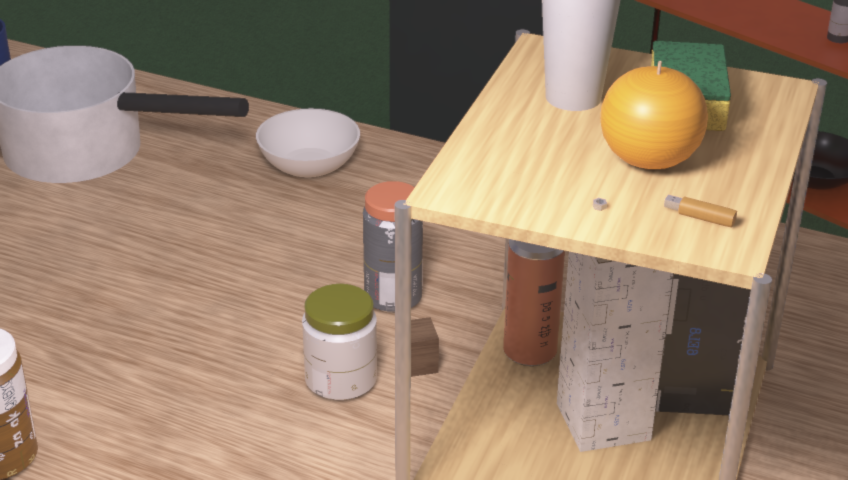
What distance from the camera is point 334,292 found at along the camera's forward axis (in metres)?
1.353

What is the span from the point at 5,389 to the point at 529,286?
47.7 centimetres

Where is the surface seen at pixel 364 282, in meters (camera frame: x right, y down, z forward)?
(-0.062, 0.044, 1.484)

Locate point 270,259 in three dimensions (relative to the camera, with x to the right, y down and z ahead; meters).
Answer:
(-0.167, 0.021, 1.561)

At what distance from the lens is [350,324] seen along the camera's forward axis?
131.7 centimetres

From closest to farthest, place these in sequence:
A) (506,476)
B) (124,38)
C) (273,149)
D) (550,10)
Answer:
1. (550,10)
2. (506,476)
3. (273,149)
4. (124,38)

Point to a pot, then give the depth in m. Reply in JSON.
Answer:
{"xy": [86, 129], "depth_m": 1.655}

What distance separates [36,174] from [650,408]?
0.802 metres

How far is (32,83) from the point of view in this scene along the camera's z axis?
1772mm

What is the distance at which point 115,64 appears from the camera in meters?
1.762

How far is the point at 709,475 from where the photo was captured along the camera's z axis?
1.273m

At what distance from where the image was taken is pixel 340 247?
1.582m

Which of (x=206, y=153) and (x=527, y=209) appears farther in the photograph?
(x=206, y=153)

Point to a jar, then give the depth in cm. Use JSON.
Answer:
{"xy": [384, 245], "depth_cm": 143.1}

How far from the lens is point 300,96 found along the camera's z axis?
3721 millimetres

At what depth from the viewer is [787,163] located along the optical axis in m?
1.127

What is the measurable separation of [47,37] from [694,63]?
3.099m

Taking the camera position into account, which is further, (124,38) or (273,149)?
(124,38)

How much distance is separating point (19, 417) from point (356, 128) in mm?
608
